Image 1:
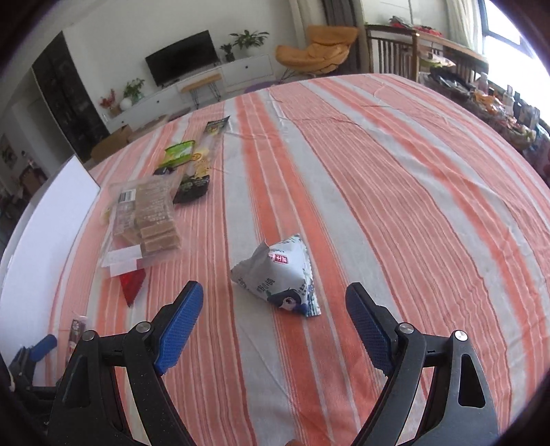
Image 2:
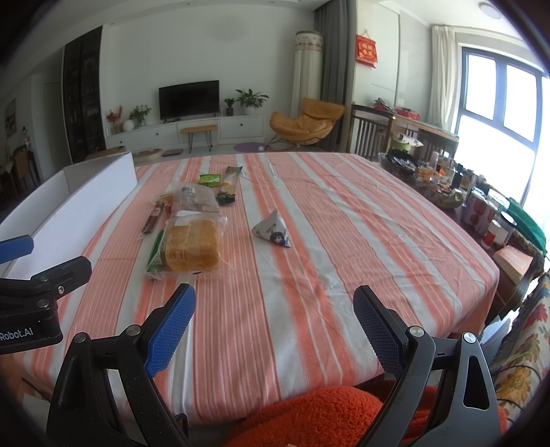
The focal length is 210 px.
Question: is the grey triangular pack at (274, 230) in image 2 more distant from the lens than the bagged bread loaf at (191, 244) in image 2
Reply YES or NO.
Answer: YES

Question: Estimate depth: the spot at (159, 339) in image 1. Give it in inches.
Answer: 2.5in

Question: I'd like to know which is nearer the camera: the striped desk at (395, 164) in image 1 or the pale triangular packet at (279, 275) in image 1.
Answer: the pale triangular packet

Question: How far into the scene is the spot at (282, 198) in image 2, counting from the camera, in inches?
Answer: 18.2in

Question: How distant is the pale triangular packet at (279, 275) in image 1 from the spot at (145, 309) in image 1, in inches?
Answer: 5.2in

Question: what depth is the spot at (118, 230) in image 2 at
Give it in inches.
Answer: 13.6in

